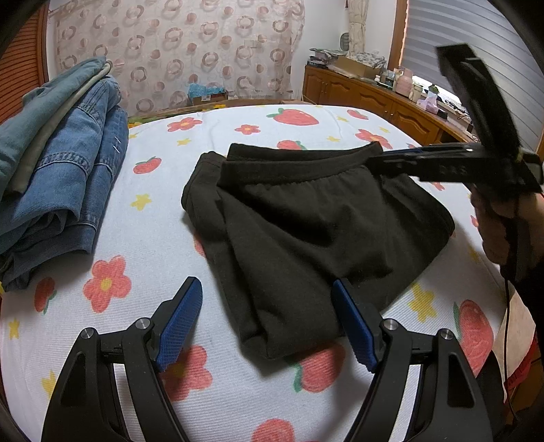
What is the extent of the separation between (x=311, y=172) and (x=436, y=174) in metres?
0.094

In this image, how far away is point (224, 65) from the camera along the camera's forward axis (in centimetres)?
146.5

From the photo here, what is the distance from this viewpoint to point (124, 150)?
0.204 meters

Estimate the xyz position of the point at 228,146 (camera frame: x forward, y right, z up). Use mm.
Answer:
(231, -50, 86)

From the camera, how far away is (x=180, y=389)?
2.94 inches

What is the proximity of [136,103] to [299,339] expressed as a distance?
6.702 ft

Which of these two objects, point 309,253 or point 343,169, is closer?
point 309,253

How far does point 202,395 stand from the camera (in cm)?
7.5

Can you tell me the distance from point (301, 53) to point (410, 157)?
2.173 metres

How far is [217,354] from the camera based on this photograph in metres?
0.092

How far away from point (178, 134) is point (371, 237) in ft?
0.859

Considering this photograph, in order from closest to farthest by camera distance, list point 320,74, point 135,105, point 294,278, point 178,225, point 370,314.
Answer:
point 370,314 < point 294,278 < point 178,225 < point 135,105 < point 320,74

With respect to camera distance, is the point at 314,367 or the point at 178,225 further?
the point at 178,225

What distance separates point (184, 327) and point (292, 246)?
0.068 metres

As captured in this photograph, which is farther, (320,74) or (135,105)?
(320,74)

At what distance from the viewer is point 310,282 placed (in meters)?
0.103

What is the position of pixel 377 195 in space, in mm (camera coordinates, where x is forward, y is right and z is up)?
(137, 75, 18)

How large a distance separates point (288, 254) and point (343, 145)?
0.697ft

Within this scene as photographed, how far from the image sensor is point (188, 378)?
3.15 inches

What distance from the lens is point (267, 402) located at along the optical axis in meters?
0.076

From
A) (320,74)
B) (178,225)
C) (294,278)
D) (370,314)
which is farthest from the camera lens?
(320,74)

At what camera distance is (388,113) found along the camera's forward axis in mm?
1179

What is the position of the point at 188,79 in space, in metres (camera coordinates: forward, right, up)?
(1.435, -0.707, 1.225)
